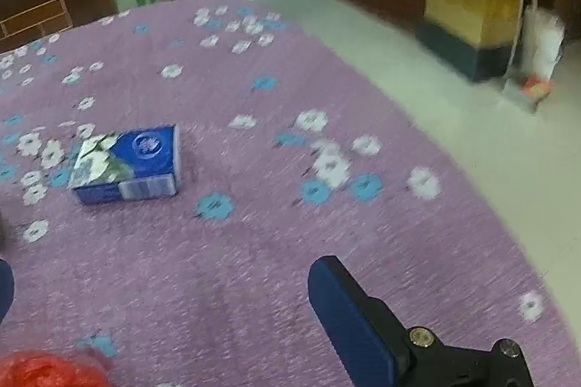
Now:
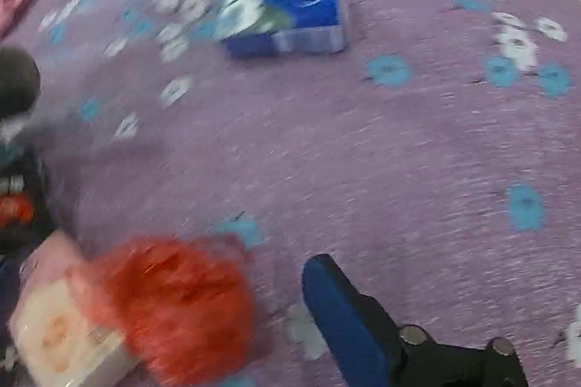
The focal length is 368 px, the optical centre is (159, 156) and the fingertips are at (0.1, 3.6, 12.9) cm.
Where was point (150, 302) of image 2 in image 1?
out of view
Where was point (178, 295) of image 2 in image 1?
out of view
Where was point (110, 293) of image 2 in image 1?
out of view
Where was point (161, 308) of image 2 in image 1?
out of view
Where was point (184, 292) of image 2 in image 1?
out of view
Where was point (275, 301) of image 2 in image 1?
out of view
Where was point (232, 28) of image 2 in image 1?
[83, 179]
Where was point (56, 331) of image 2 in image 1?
out of view
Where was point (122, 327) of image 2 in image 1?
out of view
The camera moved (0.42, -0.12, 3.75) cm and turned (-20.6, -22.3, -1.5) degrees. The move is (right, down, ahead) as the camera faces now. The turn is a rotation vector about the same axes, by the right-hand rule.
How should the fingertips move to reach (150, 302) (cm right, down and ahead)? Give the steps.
In image 1: out of view, so can't triangulate
Estimated depth ≈ 11.8 cm
Right of the camera ≈ -0.3 cm
Down from the camera ≈ 4.9 cm
Offset = (right, down, depth) - fingertips = (-0.3, 4.9, 11.8) - (0.1, 3.6, 12.9) = (-0.4, 1.3, -1.1) cm
Between the fingers? yes
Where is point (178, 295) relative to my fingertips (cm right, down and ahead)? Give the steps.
In image 1: out of view, so can't triangulate
Estimated depth ≈ 11.6 cm
Right of the camera ≈ 0.7 cm
Down from the camera ≈ 4.6 cm
Offset = (right, down, depth) - fingertips = (0.7, 4.6, 11.6) - (0.1, 3.6, 12.9) = (0.6, 1.0, -1.3) cm
Between the fingers? yes
